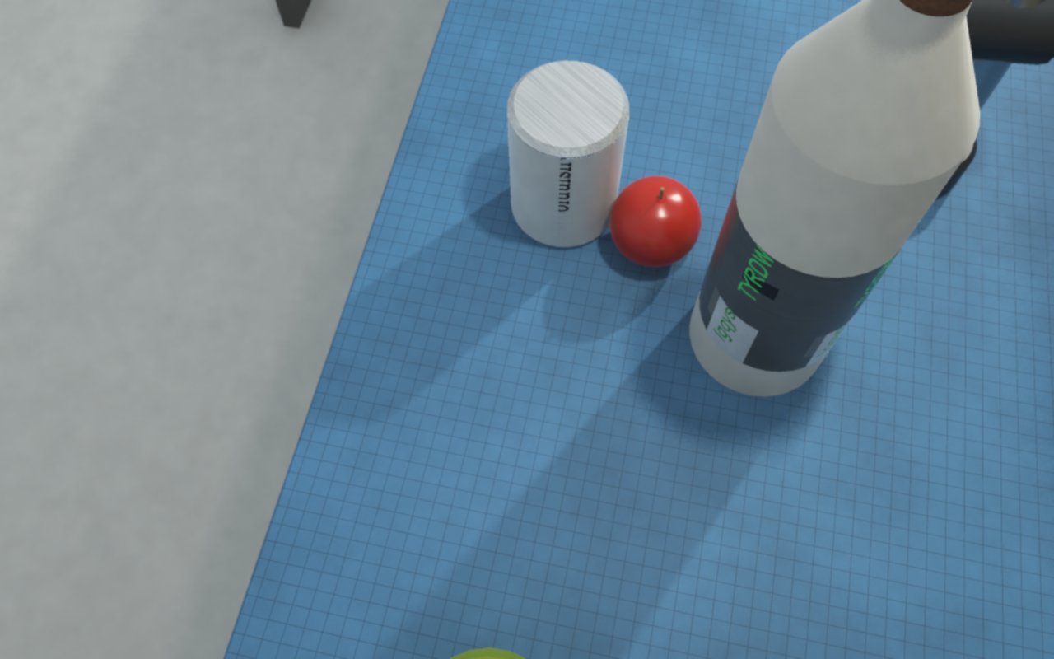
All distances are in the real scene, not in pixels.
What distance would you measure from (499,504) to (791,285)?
0.718 feet

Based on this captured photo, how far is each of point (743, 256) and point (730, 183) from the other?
19.9cm

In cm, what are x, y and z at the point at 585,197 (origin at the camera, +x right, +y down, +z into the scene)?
(3.7, -8.4, 57.2)

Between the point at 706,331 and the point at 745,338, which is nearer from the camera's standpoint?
the point at 745,338

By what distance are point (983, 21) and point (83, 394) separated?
60.73 inches

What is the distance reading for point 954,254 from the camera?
24.53 inches

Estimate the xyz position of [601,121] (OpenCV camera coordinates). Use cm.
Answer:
(4.4, -12.4, 53.8)

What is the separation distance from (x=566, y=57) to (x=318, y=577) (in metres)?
0.425

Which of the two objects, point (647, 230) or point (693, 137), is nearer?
point (647, 230)

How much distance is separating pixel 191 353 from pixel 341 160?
48.7 cm

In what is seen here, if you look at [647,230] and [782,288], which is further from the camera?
[647,230]

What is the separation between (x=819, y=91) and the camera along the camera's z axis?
36.6 cm

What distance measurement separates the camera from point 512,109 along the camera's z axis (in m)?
0.544

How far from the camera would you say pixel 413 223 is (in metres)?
0.638

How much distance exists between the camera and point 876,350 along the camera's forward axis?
0.592m

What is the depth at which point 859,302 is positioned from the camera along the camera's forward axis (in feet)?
1.579

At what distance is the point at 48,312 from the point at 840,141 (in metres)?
1.659

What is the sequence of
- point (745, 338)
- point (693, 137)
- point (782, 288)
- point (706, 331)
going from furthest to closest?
point (693, 137) → point (706, 331) → point (745, 338) → point (782, 288)

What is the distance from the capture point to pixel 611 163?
1.825 feet

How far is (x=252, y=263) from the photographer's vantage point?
1.721m

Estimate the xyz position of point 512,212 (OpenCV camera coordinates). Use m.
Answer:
(-0.010, -0.082, 0.635)

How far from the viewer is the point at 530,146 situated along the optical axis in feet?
1.757

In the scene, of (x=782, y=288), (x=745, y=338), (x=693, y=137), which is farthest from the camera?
(x=693, y=137)
